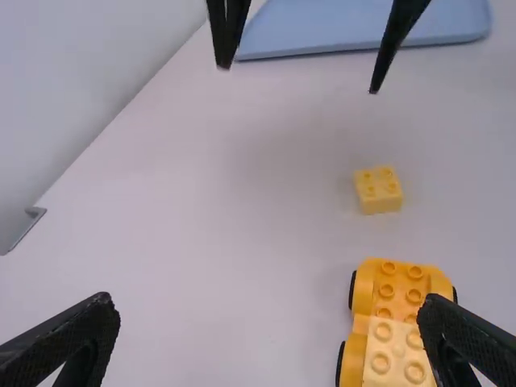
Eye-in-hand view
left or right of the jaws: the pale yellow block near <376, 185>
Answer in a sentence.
For the pale yellow block near <376, 185>, it's right.

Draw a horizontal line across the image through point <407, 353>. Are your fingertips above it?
Yes.

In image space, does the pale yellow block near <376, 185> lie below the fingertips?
No.

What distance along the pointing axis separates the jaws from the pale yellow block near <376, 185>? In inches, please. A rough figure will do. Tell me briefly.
7 inches.

